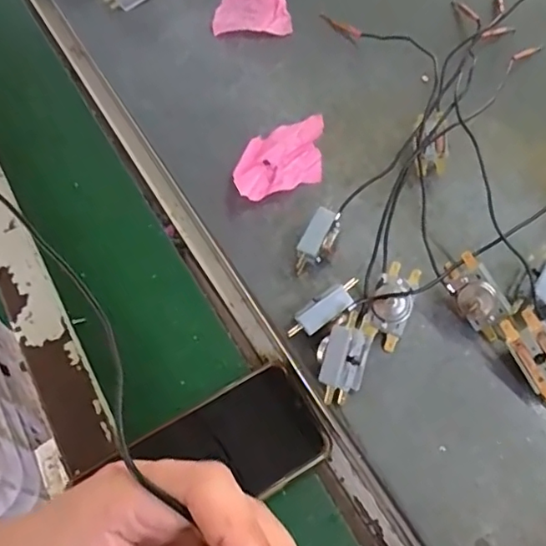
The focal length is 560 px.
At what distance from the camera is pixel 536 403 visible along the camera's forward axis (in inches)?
13.97

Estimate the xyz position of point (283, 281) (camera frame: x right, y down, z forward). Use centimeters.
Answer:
(0.8, 0.6, 42.0)

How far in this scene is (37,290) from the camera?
0.475 m

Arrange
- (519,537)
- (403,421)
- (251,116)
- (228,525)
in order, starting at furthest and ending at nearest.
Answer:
(251,116) → (403,421) → (519,537) → (228,525)

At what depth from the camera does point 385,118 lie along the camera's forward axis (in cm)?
50.3

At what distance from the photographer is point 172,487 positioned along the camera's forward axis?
7.60 inches

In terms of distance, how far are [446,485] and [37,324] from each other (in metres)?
0.323

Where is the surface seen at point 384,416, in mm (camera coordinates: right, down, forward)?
(72, 92, 362)

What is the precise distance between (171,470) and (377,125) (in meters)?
0.384

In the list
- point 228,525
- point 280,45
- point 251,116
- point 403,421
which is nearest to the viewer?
point 228,525

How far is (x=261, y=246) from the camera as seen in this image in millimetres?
438

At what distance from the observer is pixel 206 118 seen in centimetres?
50.6

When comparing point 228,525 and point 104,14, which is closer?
point 228,525

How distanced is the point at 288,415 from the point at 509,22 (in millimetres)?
424

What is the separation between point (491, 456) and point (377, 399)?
0.076 metres

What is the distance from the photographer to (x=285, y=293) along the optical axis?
41.2 centimetres

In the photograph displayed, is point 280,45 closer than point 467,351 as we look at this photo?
No

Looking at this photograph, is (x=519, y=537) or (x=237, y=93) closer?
(x=519, y=537)

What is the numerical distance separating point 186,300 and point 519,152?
30.4 centimetres

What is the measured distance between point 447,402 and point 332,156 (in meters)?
0.220

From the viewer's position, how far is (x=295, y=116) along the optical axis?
1.624 feet

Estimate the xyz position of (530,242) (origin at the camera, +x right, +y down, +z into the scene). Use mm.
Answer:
(197, -23, 417)

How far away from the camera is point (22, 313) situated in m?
0.461
